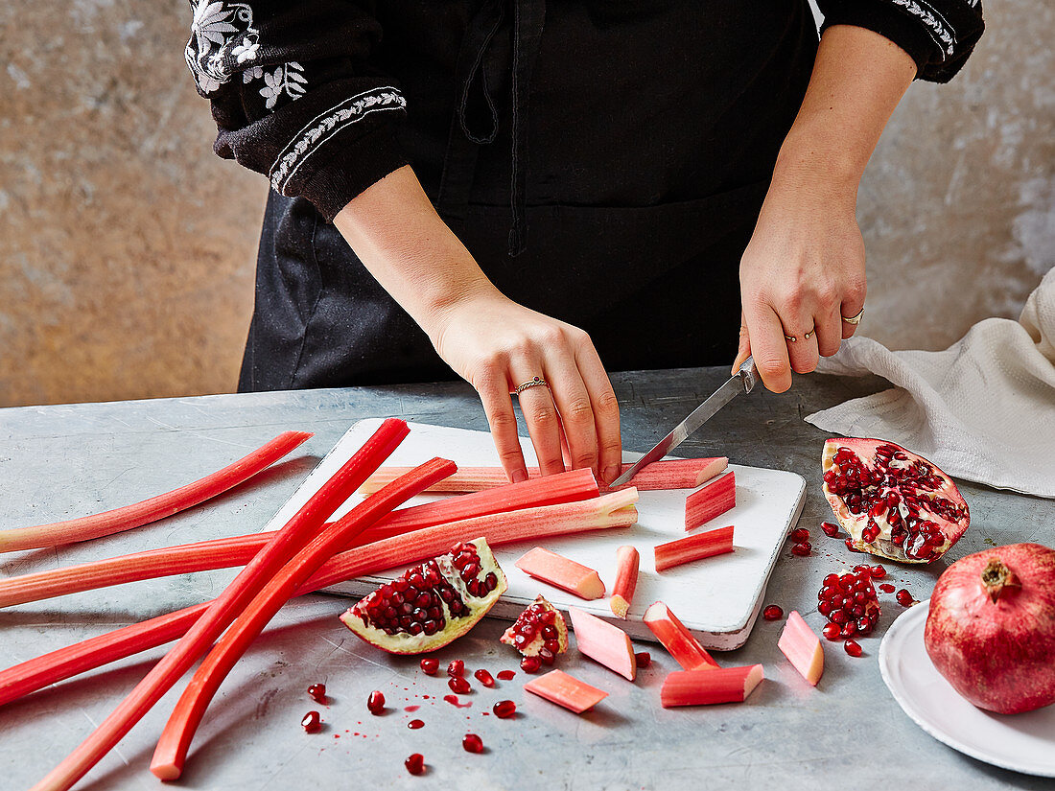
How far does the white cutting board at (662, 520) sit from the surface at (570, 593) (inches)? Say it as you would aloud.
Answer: Four inches.
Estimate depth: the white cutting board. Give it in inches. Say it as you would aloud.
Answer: Thirty-four inches.
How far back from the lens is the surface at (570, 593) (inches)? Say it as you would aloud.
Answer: Thirty-one inches.
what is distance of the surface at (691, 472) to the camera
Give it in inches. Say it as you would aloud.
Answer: Thirty-five inches.
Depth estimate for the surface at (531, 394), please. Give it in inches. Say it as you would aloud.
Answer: Thirty-four inches.
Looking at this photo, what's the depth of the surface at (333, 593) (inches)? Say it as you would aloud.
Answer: Thirty-two inches.
